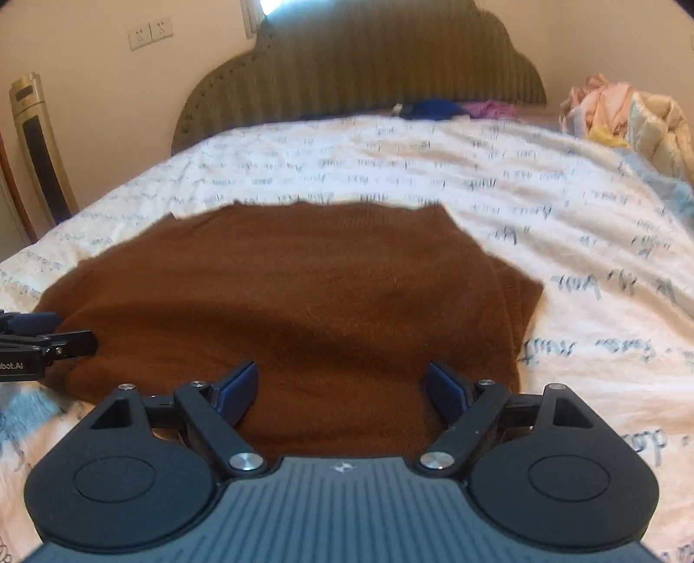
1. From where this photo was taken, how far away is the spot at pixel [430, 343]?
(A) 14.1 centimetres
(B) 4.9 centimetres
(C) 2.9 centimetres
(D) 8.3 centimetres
A
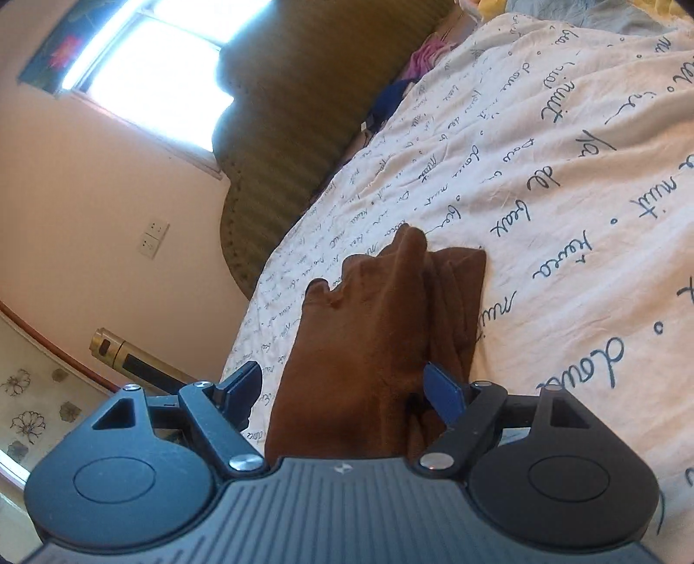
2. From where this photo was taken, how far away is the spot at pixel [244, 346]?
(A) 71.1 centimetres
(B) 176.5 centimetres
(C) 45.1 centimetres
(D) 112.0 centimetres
A
